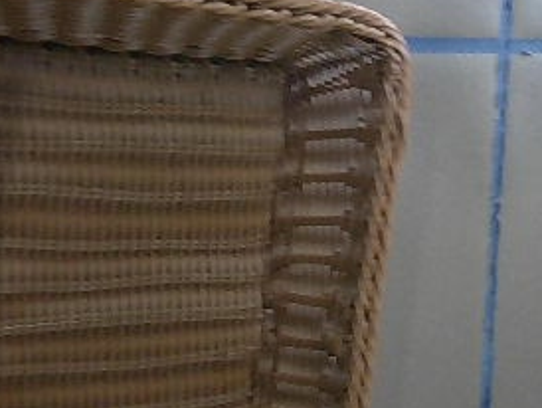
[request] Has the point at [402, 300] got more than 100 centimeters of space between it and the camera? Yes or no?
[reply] no
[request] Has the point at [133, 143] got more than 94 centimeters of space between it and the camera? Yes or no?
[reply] no
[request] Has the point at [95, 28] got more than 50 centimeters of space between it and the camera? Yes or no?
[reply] no
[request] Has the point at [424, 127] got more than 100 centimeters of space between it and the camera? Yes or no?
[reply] no
